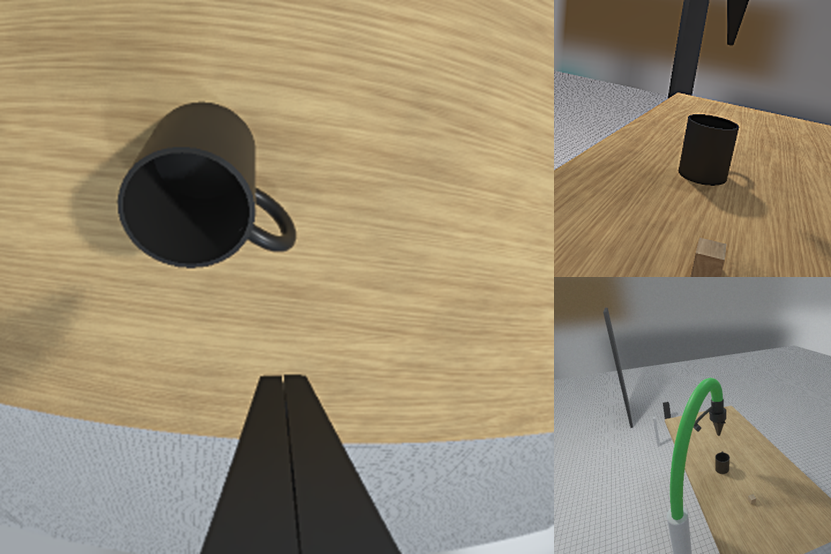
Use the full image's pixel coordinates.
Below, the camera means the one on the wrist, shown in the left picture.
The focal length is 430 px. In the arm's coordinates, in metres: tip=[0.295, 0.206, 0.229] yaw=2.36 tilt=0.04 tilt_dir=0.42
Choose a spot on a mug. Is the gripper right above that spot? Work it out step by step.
Mug: pixel (199, 192)
Where the gripper would land: (269, 156)
Offset right in the image: about -0.050 m
Offset up in the image: about -0.025 m
Image right, in the arm's axes = (cos(yaw), sin(yaw)) = (cos(2.36), sin(2.36)) = (-0.710, 0.704)
Image up, in the arm's axes = (-sin(yaw), cos(yaw)) = (-0.704, -0.710)
Move = offset right * image right + offset up * image up = -0.050 * (-0.710, 0.704) + (-0.025) * (-0.704, -0.710) = (0.053, -0.017) m
New position = tip + move = (0.295, 0.206) + (0.053, -0.017) = (0.348, 0.189) m
Distance to move = sqrt(0.053^2 + (-0.017)^2) = 0.056 m
Lined up (within 0.02 m)? 0.056 >= 0.02, so no
